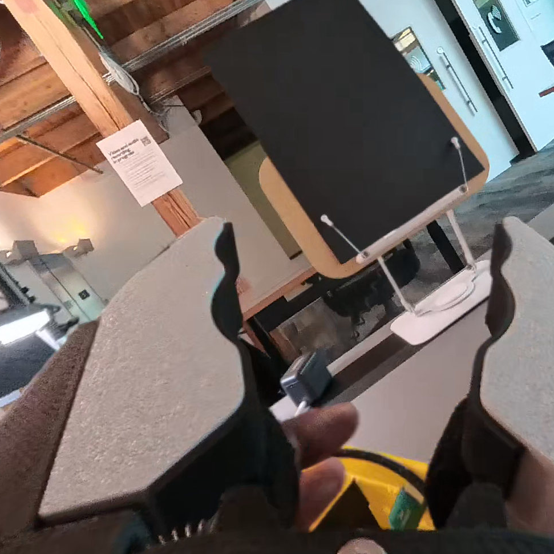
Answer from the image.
ok so the green plug at (402,513) and the point at (387,47), which one is further away from the camera in this shot
point at (387,47)
Is it the case that the white stand at (444,306) lies farther from the camera than the yellow bin at (369,493)?
yes
How far is the small grey cube at (306,373) beyond the point at (58,408) as seen from the camera (inches)? Just the number.
26.5
Say which is nearer to the lens: the point at (396,540) or the point at (372,250).
point at (396,540)
In the actual world, the green plug at (402,513) is how far from the small grey cube at (306,373) (inches)? Just the number.
17.9
Find the depth of the point at (257,312). Use inches. Just the number.
77.3
Going by depth from the camera, is the point at (540,241) the nearer one relative to the point at (278,66)?
yes
